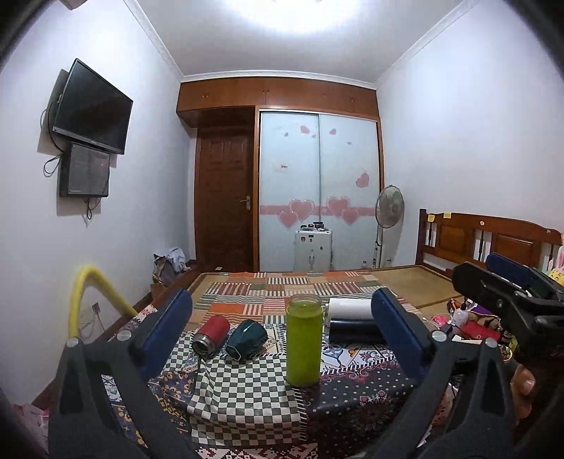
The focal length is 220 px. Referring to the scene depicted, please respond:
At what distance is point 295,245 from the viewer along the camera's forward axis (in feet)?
7.045

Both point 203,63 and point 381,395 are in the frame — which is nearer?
point 381,395

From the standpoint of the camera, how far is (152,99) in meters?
1.559

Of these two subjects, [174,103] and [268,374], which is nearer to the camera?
[268,374]

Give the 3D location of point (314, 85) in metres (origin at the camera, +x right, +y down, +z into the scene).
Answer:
(0.407, -1.779, 2.269)

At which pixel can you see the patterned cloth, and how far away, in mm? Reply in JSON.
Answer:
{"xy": [243, 395], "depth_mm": 296}

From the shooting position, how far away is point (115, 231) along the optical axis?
4.086ft

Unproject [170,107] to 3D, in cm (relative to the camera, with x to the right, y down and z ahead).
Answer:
(-130.5, -140.4, 199.5)

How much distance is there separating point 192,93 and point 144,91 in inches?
35.90

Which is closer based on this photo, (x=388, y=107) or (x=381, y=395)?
(x=381, y=395)

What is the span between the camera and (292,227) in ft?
8.127

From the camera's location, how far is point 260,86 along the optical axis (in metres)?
2.225

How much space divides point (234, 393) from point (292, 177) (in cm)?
230.2

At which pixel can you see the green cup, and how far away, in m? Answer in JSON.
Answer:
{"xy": [304, 341], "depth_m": 0.313}

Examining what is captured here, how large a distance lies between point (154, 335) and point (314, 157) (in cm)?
252.4

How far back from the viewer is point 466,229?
3.730 feet

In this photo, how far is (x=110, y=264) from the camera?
45.83 inches

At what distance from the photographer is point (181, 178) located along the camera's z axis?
2.611 meters

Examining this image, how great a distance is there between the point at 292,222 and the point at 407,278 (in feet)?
4.652
